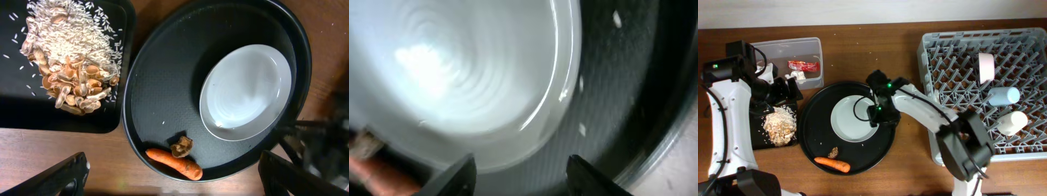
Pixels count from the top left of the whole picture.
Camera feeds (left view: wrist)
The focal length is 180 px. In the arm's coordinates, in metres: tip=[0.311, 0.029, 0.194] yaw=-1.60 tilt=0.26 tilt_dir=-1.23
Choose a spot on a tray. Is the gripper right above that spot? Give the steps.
Tray: at (27, 111)
Where the gripper would land: (144, 75)
Gap right in the picture ~ -0.168 m
Gap up in the picture ~ -0.043 m
Picture right, in the arm's axes = (cos(yaw), sin(yaw)) = (cos(-1.60), sin(-1.60)) = (-0.029, -1.000)
Picture up, in the arm's axes = (-sin(yaw), cos(yaw)) = (1.000, -0.029)
Move = gap right * picture right + gap up * picture up = -0.168 * (-0.029, -1.000) + (-0.043) * (1.000, -0.029) = (-0.038, 0.169) m
New position = tip + move = (0.311, 0.029) + (-0.038, 0.169) = (0.273, 0.198) m
Length of the move = sqrt((-0.038)**2 + 0.169**2) = 0.173 m
Lined up (within 0.02 m)? 0.173 >= 0.02, so no
